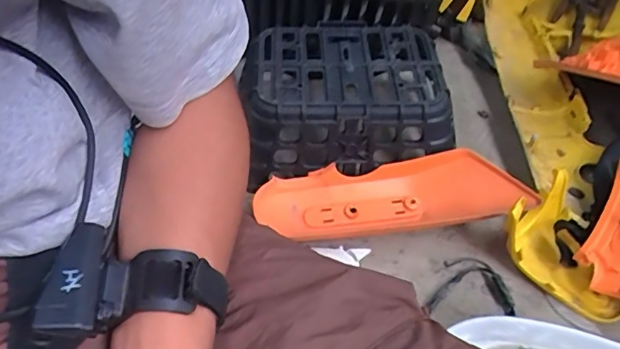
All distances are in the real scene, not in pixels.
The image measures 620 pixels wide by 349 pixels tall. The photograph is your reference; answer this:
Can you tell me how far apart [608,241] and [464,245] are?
0.526 ft

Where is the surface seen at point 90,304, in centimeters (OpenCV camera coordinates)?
(-11.9, 7.1, 28.5)

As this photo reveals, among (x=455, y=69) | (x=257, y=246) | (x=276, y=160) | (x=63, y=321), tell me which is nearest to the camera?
(x=63, y=321)

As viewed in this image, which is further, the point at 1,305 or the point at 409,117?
the point at 409,117

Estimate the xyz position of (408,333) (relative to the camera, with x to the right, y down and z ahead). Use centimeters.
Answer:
(5.5, 8.9, 29.5)

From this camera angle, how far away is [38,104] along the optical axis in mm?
304

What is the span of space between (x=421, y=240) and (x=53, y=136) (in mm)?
459

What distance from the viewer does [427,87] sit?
0.690m

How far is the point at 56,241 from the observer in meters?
0.316

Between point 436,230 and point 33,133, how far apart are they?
1.613 ft

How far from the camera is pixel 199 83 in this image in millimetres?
348

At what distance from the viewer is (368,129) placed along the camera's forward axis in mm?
663

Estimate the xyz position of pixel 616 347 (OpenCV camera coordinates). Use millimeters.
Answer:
(297, 168, 510)

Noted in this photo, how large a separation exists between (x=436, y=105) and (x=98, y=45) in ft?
1.466

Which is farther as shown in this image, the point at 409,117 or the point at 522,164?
the point at 522,164

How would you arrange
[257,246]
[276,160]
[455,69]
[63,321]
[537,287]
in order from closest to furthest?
[63,321] < [257,246] < [537,287] < [276,160] < [455,69]

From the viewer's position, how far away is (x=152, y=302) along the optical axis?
0.938ft

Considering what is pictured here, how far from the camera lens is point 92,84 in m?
0.354

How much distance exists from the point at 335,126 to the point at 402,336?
394mm

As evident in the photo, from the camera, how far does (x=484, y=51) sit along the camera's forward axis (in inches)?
34.04

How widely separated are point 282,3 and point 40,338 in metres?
0.632

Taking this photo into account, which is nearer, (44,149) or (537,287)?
(44,149)

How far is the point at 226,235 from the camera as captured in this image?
32.5 cm
